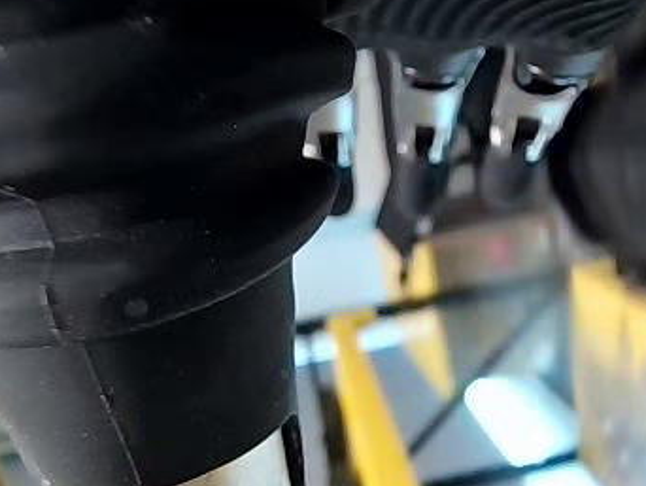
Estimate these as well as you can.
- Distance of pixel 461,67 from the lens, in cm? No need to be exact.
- ~15 centimeters
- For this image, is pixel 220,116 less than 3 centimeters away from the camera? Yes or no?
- no
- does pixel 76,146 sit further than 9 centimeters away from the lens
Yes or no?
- no
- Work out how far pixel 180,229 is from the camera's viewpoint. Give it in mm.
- ~64 millimeters
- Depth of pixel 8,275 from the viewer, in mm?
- ~62 millimeters
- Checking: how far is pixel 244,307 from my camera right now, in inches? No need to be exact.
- ~3 inches
